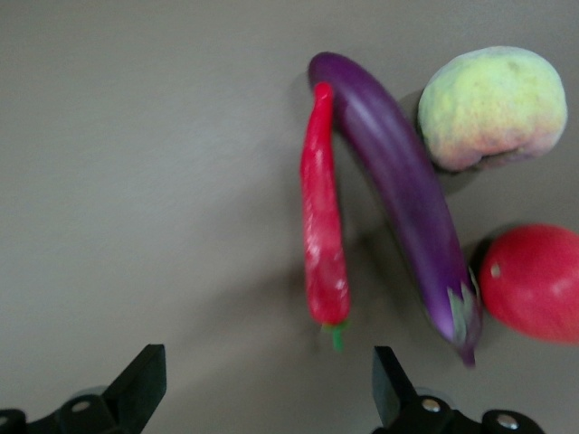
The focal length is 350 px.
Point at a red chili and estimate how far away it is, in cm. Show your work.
Pixel: (327, 279)
Opposite edges: (312, 109), (331, 329)
Apparent span = √((331 - 312)² + (329 - 109)²) = 221 px
Real span ≈ 15.5 cm
Distance from the camera = focal length × real span / apparent span = 350 × 15.5 / 221 = 24.5 cm
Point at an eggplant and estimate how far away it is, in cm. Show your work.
Pixel: (374, 126)
Opposite edges: (336, 54), (479, 336)
Apparent span = √((479 - 336)² + (336 - 54)²) = 316 px
Real span ≈ 21.3 cm
Distance from the camera = focal length × real span / apparent span = 350 × 21.3 / 316 = 23.6 cm
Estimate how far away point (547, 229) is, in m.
0.236
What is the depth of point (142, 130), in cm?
25.0
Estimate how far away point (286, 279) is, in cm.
27.0
